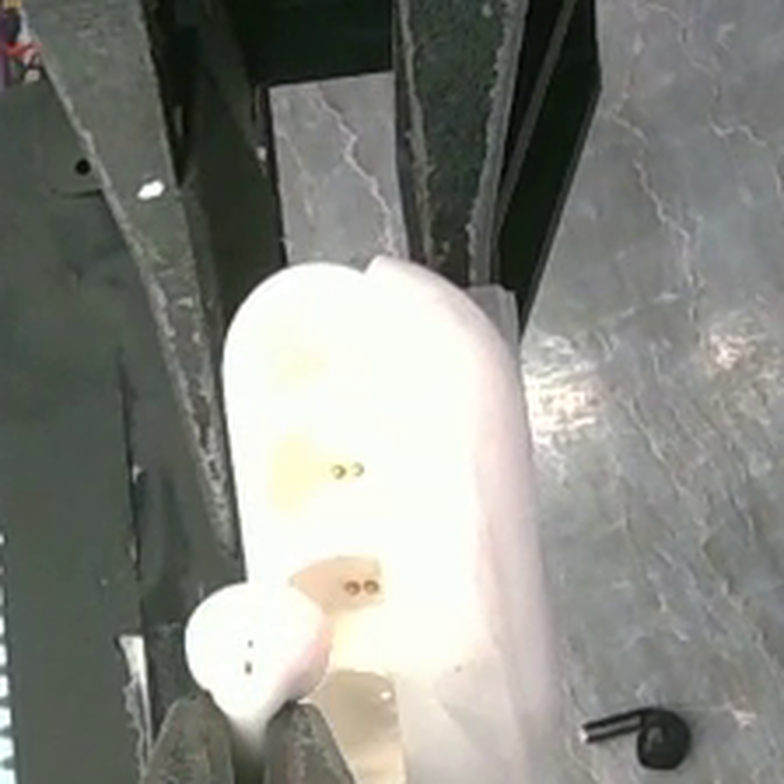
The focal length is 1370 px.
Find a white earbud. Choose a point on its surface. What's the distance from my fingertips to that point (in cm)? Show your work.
Where the fingertips would meet: pixel (255, 741), depth ≈ 14.9 cm
White earbud: pixel (260, 642), depth ≈ 14.2 cm
Forward = object depth - fingertip depth = 14.2 - 14.9 = -0.7 cm
Right of the fingertips ≈ 0.1 cm
Down from the fingertips ≈ -1.1 cm
Total distance = √(forward² + right² + down²) = √((-0.7)² + 0.1² + (-1.1)²) = 1.3 cm
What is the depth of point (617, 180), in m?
0.43
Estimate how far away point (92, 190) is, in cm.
48.5
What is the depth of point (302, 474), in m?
0.16
